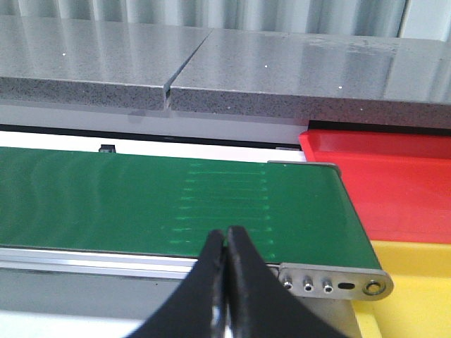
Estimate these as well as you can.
The green conveyor belt is located 23.6 centimetres from the end effector's fingertips.
